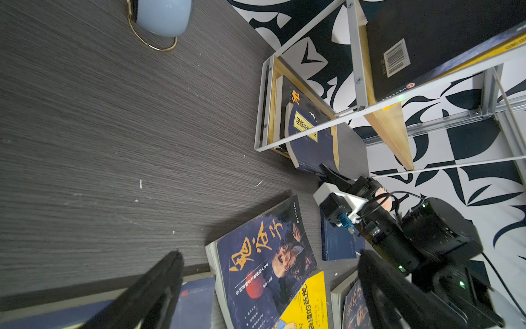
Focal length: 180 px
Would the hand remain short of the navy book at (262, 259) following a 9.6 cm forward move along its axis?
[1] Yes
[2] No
1
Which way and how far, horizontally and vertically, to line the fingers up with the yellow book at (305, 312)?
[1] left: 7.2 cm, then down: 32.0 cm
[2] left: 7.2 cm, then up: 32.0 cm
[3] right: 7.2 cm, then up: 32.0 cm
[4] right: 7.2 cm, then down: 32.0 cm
4
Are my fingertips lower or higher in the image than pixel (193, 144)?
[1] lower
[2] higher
1
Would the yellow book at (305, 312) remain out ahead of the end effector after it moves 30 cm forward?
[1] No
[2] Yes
1
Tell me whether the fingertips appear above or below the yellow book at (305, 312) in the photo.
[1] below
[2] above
2
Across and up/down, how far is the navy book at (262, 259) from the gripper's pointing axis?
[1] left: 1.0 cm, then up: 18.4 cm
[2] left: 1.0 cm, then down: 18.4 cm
2
